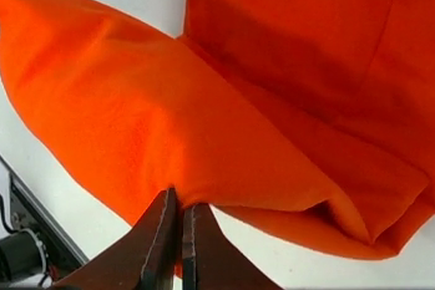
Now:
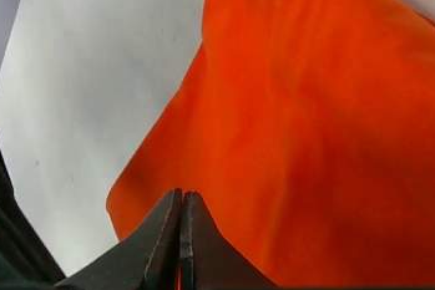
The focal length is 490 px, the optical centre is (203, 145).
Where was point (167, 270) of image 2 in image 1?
on the gripper
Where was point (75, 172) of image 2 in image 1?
hidden
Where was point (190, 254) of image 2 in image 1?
on the gripper
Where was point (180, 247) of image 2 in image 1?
on the gripper
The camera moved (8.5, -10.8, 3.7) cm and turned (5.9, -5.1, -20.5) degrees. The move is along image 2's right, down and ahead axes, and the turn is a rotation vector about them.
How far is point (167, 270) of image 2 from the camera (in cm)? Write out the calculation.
Same point in image 1: it moves with the camera, so can't triangulate
Estimated depth ≈ 8.5 cm
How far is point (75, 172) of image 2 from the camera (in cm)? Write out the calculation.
Same point in image 1: hidden, so can't triangulate
Estimated depth ≈ 43.7 cm
